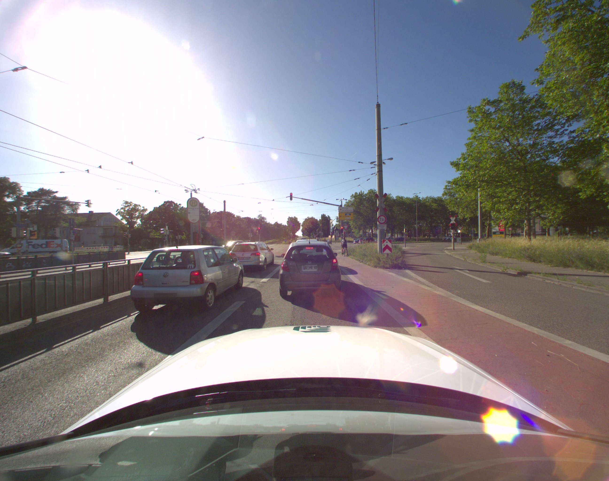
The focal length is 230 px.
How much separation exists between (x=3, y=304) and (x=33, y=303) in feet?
1.31

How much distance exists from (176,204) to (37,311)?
273ft

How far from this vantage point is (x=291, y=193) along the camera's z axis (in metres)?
26.8

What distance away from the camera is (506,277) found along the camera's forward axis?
29.4ft

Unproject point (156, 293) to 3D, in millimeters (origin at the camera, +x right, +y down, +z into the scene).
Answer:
(-3172, 1115, 4759)

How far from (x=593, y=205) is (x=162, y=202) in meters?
97.7

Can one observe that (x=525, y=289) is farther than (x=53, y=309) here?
Yes

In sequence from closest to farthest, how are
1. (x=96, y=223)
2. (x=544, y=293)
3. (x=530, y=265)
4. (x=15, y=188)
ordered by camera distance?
(x=544, y=293)
(x=530, y=265)
(x=15, y=188)
(x=96, y=223)

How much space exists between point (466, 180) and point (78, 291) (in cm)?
2679

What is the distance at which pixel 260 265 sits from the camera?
1123 cm

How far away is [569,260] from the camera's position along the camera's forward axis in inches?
408

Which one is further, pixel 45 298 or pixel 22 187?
pixel 22 187

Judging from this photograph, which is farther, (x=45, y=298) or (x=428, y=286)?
(x=428, y=286)

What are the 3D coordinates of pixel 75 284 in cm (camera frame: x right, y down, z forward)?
(-499, 95, 487)

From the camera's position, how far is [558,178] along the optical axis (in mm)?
20791

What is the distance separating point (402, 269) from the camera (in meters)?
11.3

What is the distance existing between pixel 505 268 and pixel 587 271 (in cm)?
248

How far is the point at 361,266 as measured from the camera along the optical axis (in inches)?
503

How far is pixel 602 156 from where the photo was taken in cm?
1068

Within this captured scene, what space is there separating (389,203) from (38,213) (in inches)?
3875

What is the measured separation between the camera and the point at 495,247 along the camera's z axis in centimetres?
1829

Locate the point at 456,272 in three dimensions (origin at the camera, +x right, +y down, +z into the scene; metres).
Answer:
(6.72, 1.49, 10.34)

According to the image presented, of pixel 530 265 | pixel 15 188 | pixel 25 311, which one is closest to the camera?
pixel 25 311
